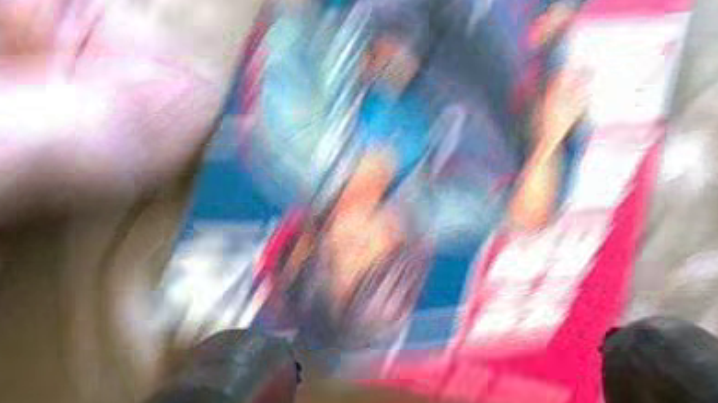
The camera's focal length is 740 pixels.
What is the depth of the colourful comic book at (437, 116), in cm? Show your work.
Physical size: about 14.8 cm
Endpoints: (238, 68), (655, 170)
Apparent size = sqrt((655 - 238)^2 + (170 - 68)^2) = 429 px
Distance = focal length * physical size / apparent size = 740 * 14.8 / 429 = 25.5 cm
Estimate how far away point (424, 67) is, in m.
0.256
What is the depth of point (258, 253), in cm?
23.9
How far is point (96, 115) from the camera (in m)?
0.211
